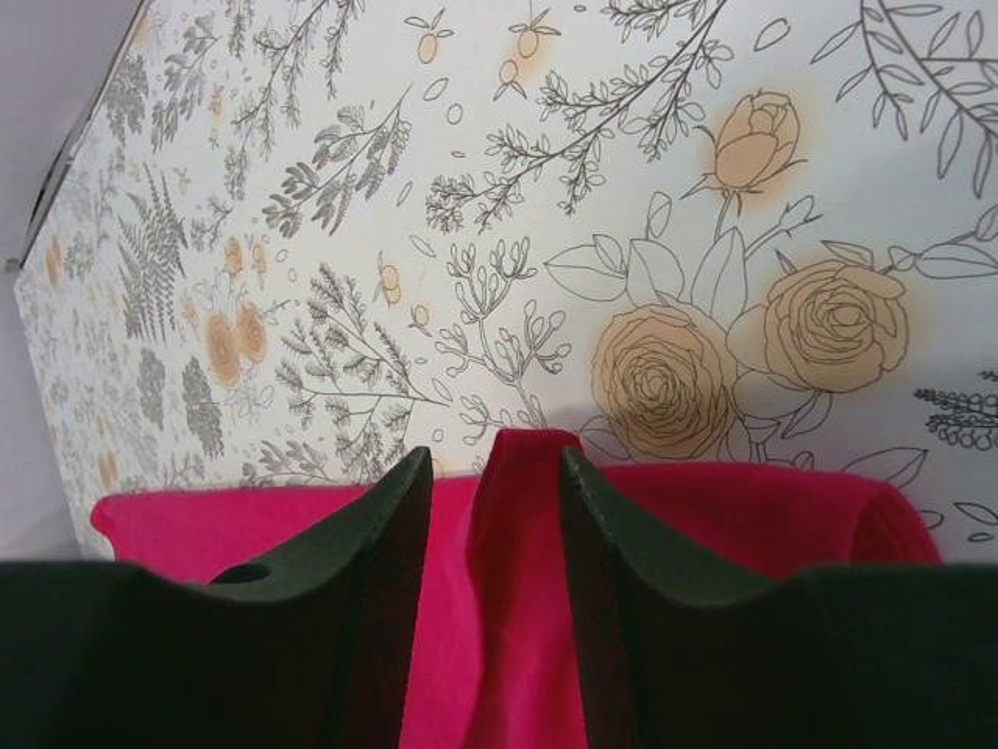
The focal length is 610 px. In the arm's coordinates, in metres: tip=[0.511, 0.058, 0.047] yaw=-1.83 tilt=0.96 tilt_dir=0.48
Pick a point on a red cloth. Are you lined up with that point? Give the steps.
Red cloth: at (493, 679)
Spot straight below the gripper: (526, 449)
Offset right in the picture ≈ -0.016 m
Offset up in the picture ≈ -0.080 m
Picture right, in the arm's axes = (cos(yaw), sin(yaw)) = (cos(-1.83), sin(-1.83)) = (-0.256, -0.967)
Picture up, in the arm's axes = (-sin(yaw), cos(yaw)) = (0.967, -0.256)
Move = offset right × picture right + offset up × picture up = -0.016 × (-0.256, -0.967) + (-0.080) × (0.967, -0.256) = (-0.073, 0.036) m
Goal = tip + move = (0.511, 0.058) + (-0.073, 0.036) = (0.438, 0.094) m
Distance to move = √((-0.073)² + 0.036²) = 0.081 m
Lined up (within 0.02 m)? 0.081 ≥ 0.02, so no
